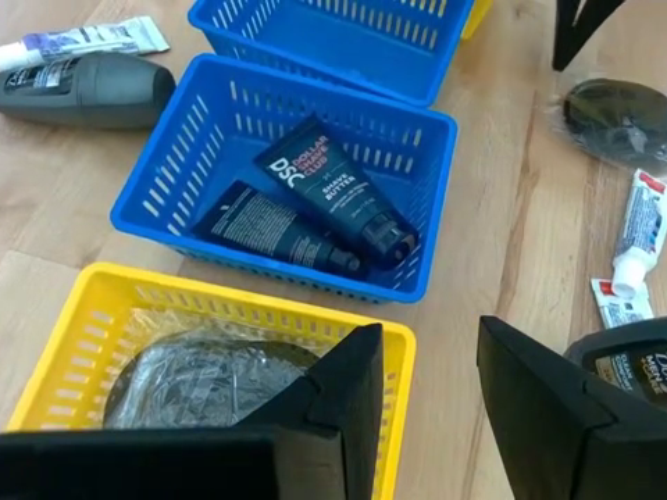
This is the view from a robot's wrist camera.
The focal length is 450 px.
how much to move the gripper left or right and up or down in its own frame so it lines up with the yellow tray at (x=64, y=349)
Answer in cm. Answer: left: 14.6 cm and down: 4.6 cm
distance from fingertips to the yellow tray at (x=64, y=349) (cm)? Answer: roughly 16.6 cm
